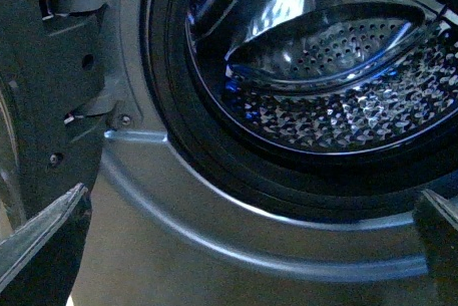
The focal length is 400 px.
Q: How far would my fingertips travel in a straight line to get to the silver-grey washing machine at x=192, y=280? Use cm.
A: Distance is 39.4 cm.
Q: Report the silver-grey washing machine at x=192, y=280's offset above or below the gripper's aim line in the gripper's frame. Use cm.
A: You'd move 31.8 cm down.
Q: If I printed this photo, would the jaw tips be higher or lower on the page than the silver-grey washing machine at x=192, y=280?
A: In the photo, the jaw tips appear higher than the silver-grey washing machine at x=192, y=280.
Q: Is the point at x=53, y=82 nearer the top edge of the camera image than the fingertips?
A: Yes.
